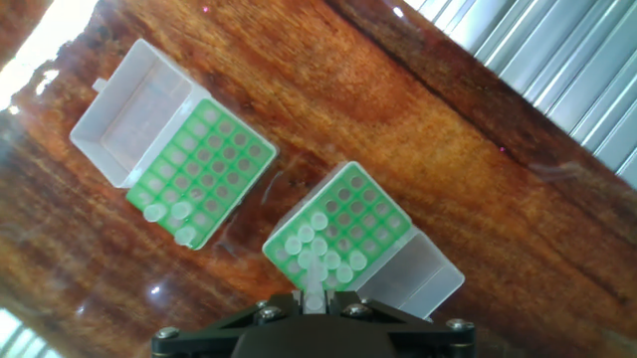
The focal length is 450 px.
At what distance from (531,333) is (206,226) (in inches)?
17.26

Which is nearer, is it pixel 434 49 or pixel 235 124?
pixel 235 124

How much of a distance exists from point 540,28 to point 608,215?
0.820 ft

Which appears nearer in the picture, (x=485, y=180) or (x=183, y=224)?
(x=183, y=224)

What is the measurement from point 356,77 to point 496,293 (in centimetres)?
32.7

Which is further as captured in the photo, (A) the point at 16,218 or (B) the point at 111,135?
(A) the point at 16,218

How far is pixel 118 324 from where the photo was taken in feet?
1.857

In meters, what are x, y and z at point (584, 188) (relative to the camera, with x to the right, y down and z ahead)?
(0.331, 0.017, 0.568)

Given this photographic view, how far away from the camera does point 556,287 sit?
1.895 ft

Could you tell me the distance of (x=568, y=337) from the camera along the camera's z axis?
1.913ft

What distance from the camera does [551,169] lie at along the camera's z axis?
565 millimetres

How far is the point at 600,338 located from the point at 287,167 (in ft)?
1.517

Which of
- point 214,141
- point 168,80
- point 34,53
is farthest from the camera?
point 34,53

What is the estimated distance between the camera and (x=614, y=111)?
562 mm

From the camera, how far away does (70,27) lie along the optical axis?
1.764 feet

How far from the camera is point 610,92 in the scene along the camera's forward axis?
22.03 inches

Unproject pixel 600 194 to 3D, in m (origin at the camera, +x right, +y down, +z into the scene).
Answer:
(0.352, 0.024, 0.569)

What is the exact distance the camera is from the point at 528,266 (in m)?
0.574

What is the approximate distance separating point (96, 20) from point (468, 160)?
0.481m

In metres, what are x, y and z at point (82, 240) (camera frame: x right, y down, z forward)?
(-0.295, 0.080, 0.557)

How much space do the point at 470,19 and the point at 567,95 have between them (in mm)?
154

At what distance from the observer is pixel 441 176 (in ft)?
1.843

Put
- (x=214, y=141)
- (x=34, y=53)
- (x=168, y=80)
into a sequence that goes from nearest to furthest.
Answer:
1. (x=214, y=141)
2. (x=168, y=80)
3. (x=34, y=53)
